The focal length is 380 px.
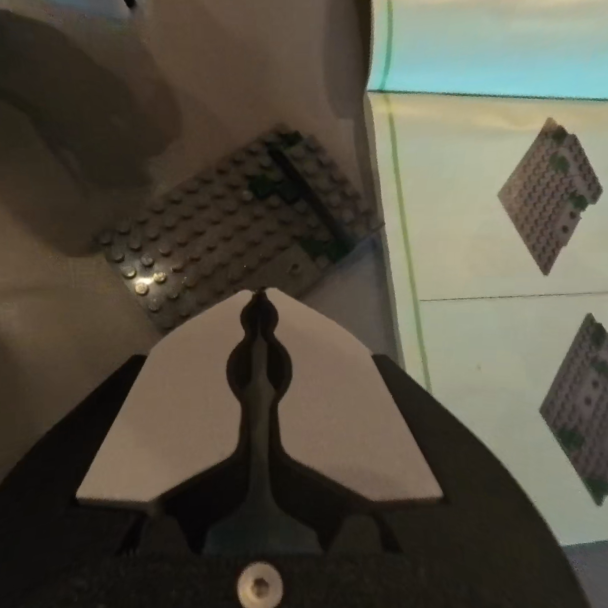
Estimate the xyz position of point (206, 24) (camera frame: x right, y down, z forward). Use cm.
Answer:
(-4.7, -12.8, 17.8)

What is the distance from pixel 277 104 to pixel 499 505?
0.562 ft

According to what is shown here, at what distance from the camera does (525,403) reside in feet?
0.553

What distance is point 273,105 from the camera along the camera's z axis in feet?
0.578

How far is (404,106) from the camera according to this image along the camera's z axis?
18.7 cm

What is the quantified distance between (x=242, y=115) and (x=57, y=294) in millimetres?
109

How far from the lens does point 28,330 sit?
0.129 meters

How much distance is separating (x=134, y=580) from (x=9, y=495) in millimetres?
30

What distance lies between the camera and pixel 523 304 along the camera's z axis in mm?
179

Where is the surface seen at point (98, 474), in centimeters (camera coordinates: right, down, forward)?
(-3.7, 3.0, 6.2)

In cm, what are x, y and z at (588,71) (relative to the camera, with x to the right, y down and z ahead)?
(13.4, -11.1, 20.8)

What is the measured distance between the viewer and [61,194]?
0.471ft

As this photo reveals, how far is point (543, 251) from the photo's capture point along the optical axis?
0.619 ft

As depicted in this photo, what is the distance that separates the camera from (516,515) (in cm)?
6.5

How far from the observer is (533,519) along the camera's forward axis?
0.212 feet
